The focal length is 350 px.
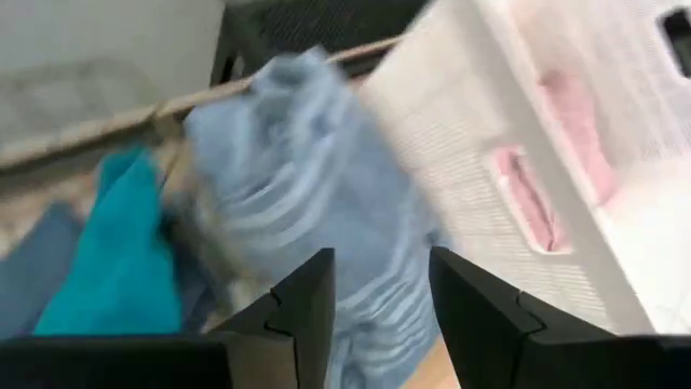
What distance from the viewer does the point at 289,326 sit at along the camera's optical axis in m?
0.06

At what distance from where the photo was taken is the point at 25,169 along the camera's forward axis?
246 millimetres

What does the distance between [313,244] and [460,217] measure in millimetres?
152

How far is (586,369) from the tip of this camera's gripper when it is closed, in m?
0.07

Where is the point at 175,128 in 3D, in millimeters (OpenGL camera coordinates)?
(-147, 59, -295)

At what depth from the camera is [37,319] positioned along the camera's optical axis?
0.20m

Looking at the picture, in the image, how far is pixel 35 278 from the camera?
0.21m

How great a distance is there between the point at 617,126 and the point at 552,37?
0.498ft

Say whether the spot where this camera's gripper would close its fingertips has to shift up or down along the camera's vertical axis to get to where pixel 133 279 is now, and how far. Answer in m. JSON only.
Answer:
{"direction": "down", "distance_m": 0.032}

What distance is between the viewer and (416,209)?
251 millimetres

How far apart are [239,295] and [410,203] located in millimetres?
146

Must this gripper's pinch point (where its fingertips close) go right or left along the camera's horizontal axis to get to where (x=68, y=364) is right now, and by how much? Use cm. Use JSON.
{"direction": "left", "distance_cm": 3.9}

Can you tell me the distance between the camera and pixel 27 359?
0.04 metres

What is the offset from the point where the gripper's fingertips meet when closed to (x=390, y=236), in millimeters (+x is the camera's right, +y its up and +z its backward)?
(17, -5, -114)

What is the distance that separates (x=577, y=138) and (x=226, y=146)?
386mm

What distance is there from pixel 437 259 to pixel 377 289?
13.8cm

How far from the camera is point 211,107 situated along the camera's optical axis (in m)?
0.24

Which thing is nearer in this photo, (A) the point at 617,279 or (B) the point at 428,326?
(A) the point at 617,279

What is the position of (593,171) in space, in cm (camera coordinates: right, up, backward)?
(28.6, 3.1, -40.4)

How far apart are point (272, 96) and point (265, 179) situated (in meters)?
0.10

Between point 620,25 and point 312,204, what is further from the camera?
point 620,25

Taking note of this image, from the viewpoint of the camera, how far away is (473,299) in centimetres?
7.6

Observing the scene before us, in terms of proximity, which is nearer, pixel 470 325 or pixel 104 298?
pixel 470 325

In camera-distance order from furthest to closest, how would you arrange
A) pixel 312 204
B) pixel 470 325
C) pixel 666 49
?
pixel 666 49, pixel 312 204, pixel 470 325

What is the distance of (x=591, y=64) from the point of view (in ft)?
1.52

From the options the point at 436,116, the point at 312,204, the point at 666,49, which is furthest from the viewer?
the point at 666,49

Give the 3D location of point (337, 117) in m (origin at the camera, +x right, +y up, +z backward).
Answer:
(-0.007, 0.049, -0.211)
